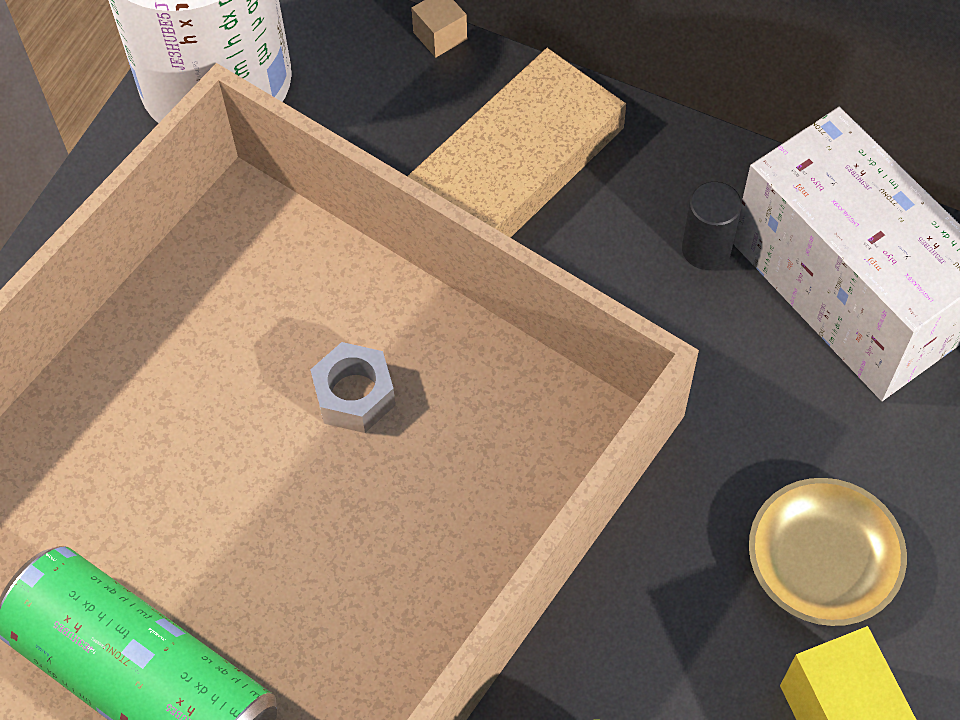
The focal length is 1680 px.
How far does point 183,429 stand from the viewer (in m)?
0.874

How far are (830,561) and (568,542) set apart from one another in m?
0.142

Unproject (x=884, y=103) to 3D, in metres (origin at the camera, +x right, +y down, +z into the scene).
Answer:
(0.235, -0.149, 0.979)

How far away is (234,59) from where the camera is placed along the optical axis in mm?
897

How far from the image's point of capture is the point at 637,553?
33.17 inches

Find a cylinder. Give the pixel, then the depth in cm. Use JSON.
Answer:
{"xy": [711, 225], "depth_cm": 87.5}

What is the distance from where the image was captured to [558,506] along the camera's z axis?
851 millimetres

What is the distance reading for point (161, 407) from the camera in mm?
880

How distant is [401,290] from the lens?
2.984ft

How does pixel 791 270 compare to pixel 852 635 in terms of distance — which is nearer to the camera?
pixel 852 635

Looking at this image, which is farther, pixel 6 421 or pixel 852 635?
pixel 6 421

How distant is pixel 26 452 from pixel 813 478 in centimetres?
40.2

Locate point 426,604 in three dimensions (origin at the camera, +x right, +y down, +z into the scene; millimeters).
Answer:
(-26, 120, 829)

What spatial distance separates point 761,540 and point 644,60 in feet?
1.157

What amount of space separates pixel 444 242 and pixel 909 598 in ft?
0.965

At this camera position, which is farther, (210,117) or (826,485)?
(210,117)

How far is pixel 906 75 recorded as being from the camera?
3.119 ft

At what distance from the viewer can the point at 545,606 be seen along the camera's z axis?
0.825 m

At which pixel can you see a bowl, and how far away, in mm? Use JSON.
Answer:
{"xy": [827, 551], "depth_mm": 837}
